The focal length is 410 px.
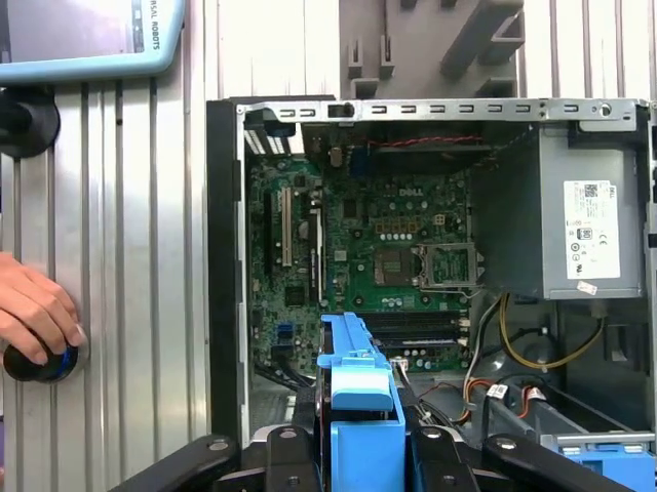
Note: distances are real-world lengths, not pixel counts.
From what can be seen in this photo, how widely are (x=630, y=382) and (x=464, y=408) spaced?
15.9 centimetres

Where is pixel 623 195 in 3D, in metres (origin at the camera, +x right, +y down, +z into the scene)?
(0.236, -0.044, 0.319)

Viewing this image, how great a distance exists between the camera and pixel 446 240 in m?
0.456

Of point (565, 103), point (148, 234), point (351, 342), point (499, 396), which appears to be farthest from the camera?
point (148, 234)

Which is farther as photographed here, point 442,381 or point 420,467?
point 442,381

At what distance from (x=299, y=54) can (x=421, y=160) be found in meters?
0.230

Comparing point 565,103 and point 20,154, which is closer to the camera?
point 565,103

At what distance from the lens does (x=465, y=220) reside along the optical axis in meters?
0.458

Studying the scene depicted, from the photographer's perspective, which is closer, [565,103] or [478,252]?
[565,103]

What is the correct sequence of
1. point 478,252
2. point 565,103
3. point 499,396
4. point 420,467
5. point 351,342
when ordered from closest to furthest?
1. point 420,467
2. point 351,342
3. point 565,103
4. point 499,396
5. point 478,252

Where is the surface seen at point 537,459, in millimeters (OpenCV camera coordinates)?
(53, 52, 101)

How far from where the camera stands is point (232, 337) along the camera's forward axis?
11.76 inches

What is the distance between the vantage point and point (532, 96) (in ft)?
1.585

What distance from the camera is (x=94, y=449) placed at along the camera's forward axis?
18.42 inches

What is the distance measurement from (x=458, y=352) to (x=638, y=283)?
19.0 centimetres

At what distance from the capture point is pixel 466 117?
304mm

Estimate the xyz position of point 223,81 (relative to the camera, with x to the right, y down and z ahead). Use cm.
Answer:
(-12.1, -20.0, 47.9)

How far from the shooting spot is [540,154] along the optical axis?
1.051 feet

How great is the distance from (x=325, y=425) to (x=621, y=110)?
1.090 feet

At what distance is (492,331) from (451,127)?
0.835ft

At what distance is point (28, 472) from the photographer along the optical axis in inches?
18.32

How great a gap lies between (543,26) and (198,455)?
582 mm

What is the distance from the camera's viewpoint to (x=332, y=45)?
481 mm
